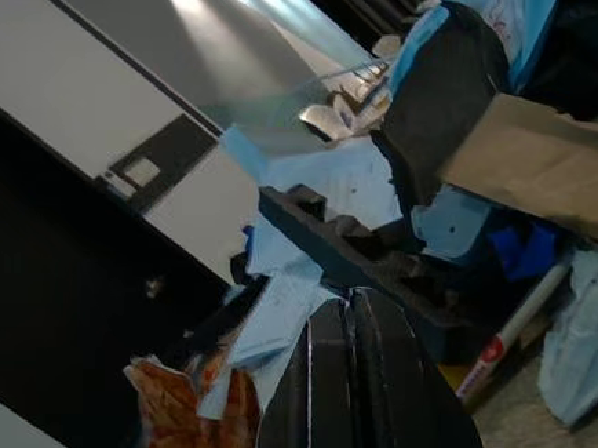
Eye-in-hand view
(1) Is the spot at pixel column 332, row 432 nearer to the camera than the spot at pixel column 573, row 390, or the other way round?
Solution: Going with the spot at pixel column 332, row 432.
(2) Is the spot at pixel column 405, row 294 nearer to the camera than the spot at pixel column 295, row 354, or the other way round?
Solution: Going with the spot at pixel column 295, row 354.
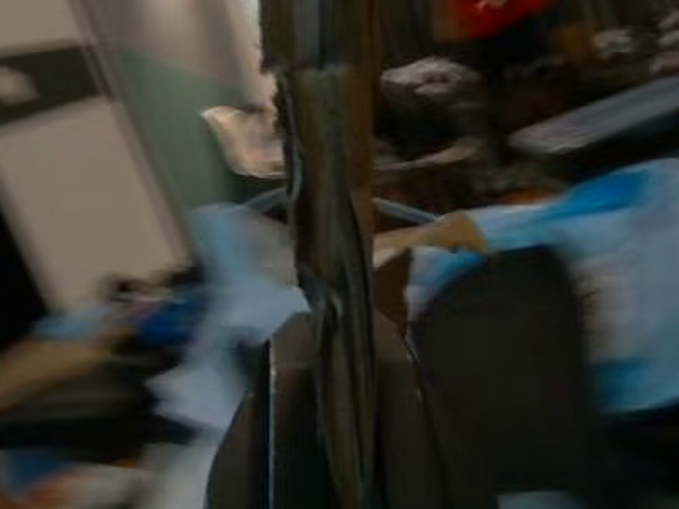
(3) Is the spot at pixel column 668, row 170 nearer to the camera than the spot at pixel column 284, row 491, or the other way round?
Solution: Going with the spot at pixel column 284, row 491.
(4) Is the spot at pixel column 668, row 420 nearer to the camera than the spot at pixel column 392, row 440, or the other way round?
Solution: Going with the spot at pixel column 392, row 440.
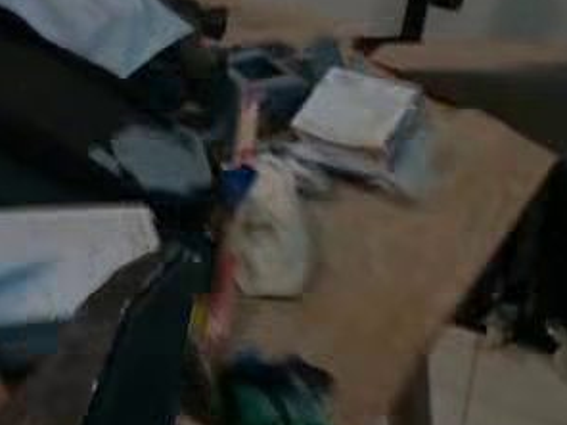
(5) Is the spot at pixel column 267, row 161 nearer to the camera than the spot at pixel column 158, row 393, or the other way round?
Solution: Going with the spot at pixel column 158, row 393.
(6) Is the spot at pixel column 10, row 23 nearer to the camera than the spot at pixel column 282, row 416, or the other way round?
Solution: Going with the spot at pixel column 282, row 416.
